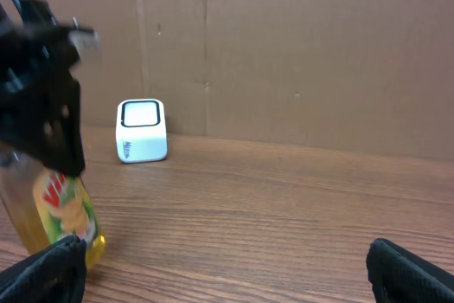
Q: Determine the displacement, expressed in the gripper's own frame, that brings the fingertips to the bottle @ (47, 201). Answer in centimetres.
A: 14.4 to the left, 5.5 down, 10.6 forward
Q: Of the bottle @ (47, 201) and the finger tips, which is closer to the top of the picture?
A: the bottle @ (47, 201)
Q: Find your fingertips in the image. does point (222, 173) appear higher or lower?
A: higher
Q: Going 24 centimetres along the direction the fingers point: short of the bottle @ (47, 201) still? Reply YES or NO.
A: NO
